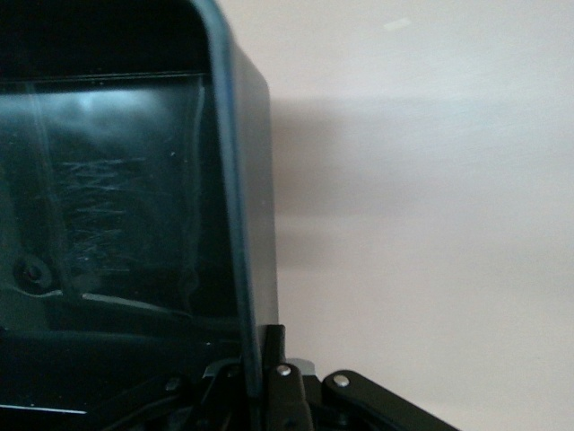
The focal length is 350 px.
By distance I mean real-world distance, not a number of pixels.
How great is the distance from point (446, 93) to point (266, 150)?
0.556ft

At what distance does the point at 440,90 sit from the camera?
0.239 metres

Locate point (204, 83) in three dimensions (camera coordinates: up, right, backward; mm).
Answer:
(66, -42, -171)

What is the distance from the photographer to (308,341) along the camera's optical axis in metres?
0.306

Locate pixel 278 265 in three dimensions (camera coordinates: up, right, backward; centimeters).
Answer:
(-4.0, -0.9, -29.0)

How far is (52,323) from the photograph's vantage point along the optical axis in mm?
214

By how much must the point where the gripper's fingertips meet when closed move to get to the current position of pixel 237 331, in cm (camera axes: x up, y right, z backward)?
(-1.1, -2.2, -5.1)

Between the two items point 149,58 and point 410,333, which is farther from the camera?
point 410,333

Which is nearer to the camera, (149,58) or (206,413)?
(206,413)

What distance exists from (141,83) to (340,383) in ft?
0.531

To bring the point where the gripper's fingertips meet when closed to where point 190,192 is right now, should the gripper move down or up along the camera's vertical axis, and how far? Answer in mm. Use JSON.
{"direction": "up", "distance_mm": 73}

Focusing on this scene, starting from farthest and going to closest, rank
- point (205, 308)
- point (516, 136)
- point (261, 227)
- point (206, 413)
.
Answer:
point (516, 136), point (205, 308), point (261, 227), point (206, 413)

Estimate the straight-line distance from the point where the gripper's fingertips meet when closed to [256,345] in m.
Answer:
0.060

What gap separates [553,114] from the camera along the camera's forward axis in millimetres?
234

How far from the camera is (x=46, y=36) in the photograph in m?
0.133

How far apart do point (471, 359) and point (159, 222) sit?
0.896 ft

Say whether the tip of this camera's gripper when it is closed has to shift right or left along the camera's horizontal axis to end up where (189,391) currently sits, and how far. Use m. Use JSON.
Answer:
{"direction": "left", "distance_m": 0.021}

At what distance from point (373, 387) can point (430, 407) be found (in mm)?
255

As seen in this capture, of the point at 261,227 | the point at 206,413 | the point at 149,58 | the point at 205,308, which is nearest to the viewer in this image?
the point at 206,413

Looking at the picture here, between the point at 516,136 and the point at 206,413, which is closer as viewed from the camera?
the point at 206,413

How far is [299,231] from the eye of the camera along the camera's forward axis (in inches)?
11.02

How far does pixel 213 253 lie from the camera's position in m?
0.199

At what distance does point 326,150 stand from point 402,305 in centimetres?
14.2

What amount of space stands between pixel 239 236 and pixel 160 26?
0.084 m

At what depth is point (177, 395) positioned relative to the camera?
105mm

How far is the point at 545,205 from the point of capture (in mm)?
250

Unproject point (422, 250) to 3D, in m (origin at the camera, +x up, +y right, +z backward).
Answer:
(-0.027, 0.105, -0.271)
